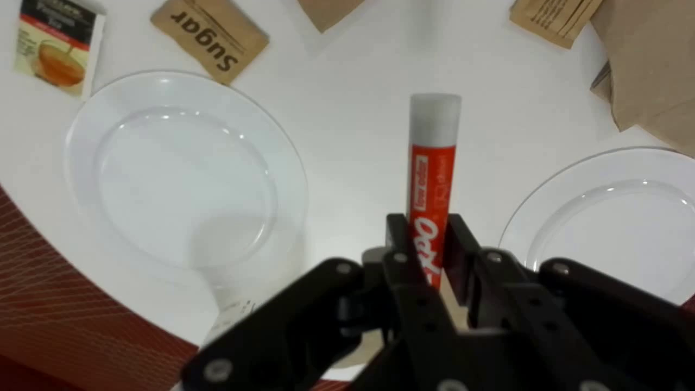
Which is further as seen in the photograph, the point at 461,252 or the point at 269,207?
the point at 269,207

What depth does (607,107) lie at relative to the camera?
0.284 meters

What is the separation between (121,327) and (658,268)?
2.548 feet

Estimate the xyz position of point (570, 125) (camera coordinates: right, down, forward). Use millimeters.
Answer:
(159, -52, 290)

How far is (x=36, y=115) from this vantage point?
0.931ft

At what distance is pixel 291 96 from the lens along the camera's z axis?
279 mm

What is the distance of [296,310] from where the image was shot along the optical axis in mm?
100

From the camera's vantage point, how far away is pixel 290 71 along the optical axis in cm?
27.2

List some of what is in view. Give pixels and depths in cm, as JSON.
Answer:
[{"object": "marker", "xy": [432, 181], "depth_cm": 14.5}]

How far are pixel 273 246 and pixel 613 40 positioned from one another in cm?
28.2

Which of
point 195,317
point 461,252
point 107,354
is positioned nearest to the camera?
point 461,252

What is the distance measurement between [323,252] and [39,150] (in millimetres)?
226

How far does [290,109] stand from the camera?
0.283 m

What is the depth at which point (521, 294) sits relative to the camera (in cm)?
10.0

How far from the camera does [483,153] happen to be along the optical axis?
0.299 m

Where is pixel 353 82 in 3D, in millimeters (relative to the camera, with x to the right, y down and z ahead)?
(2, -79, 275)

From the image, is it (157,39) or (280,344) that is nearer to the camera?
(280,344)

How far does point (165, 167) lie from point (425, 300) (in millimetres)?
260
